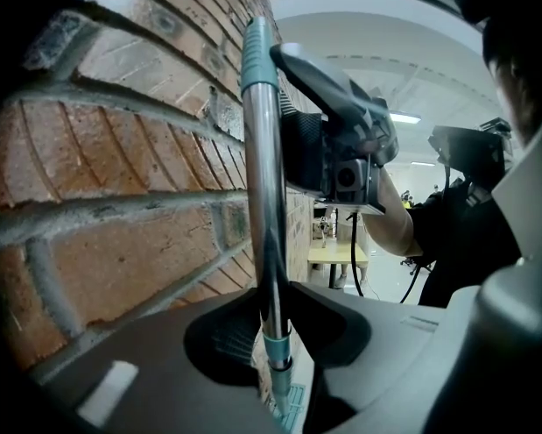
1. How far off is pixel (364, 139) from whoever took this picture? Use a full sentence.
The depth of pixel (364, 139) is 102 millimeters.
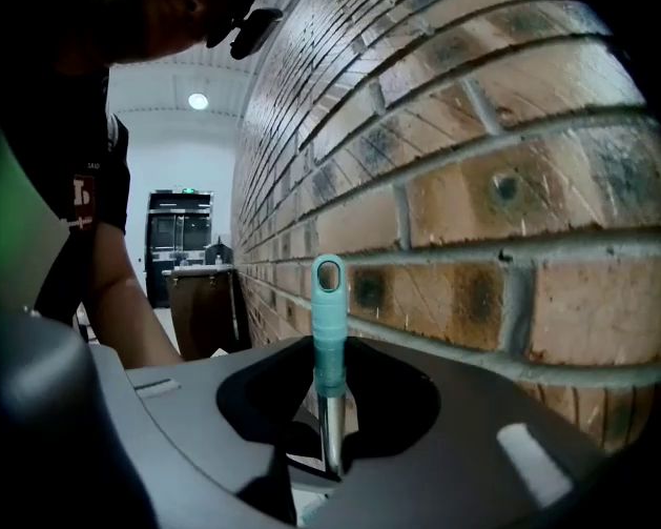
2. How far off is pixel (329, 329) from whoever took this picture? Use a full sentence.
The depth of pixel (329, 329) is 101 millimeters.
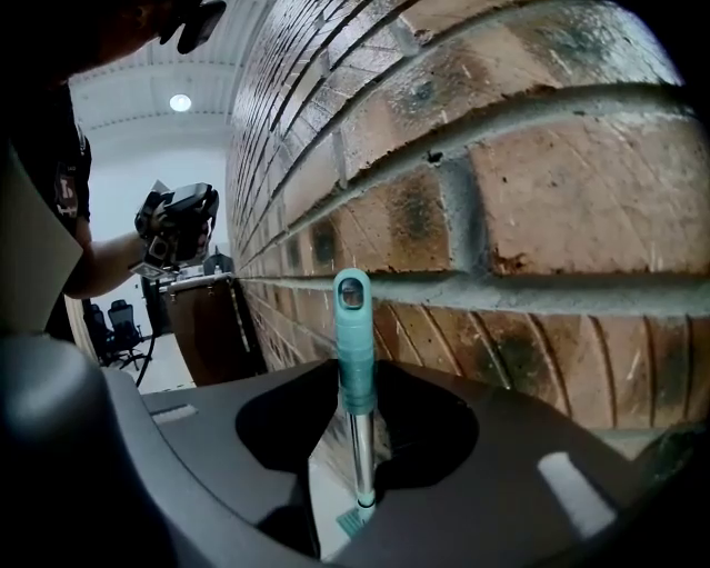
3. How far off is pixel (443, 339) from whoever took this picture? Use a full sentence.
The depth of pixel (443, 339) is 70 millimeters.
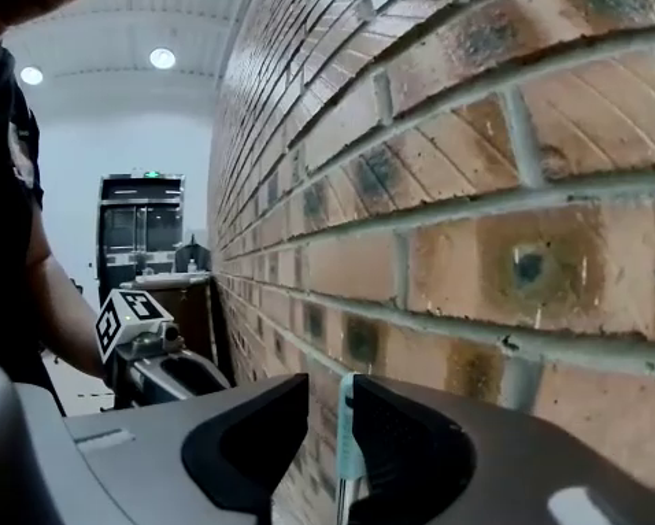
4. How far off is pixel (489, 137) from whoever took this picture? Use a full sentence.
The depth of pixel (489, 137) is 71 millimeters.
